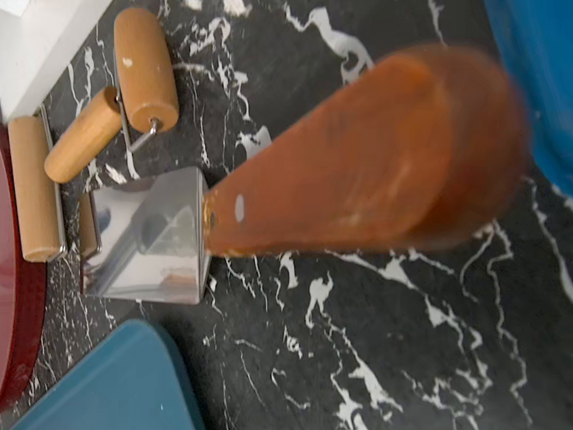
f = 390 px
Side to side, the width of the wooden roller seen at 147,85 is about 0.029 metres.
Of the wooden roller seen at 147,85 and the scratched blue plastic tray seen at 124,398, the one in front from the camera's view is the wooden roller.
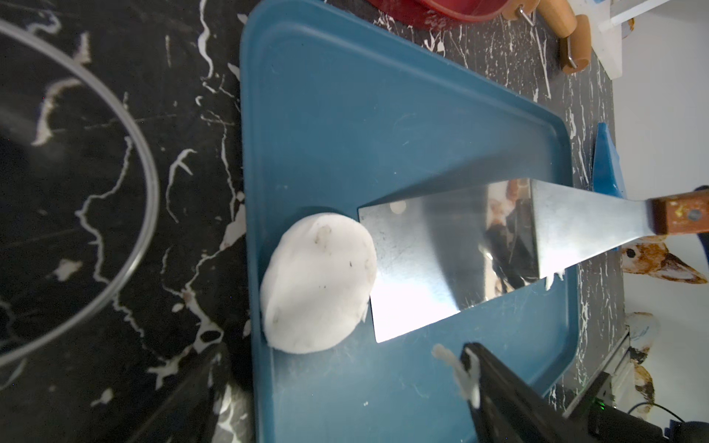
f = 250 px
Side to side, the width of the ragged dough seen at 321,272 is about 0.050 metres.
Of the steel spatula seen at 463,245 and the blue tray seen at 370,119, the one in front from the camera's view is the blue tray.
